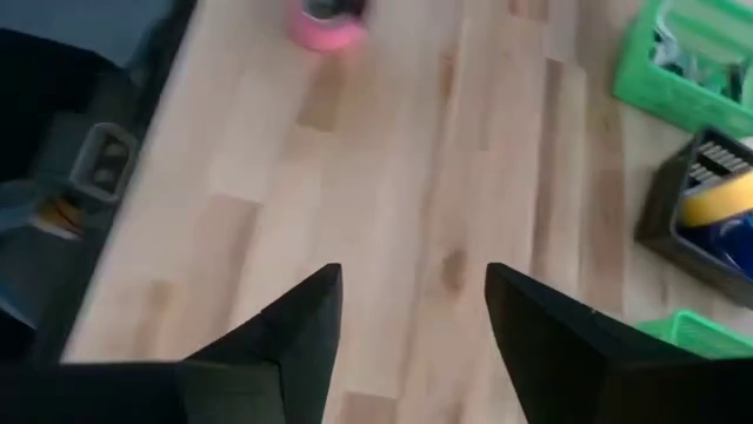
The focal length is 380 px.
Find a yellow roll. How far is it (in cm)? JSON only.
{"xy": [720, 200], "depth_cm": 29.8}
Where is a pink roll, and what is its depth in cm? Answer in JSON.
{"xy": [327, 25], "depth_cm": 32.4}
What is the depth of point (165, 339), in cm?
26.3
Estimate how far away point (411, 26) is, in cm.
35.3
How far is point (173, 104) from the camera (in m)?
0.300
